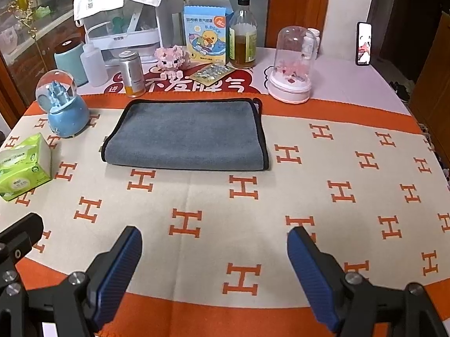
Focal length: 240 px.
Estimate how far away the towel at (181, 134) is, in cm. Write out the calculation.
True size ≈ 30.6 cm
Endpoints: (109, 134), (264, 134)
Size in the image = 264 − 109 = 155 px
Distance = focal length × true size ÷ size in the image = 240 × 30.6 ÷ 155 = 47.4 cm
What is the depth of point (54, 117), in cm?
43.3
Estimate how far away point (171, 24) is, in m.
0.644
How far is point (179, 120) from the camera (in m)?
0.482
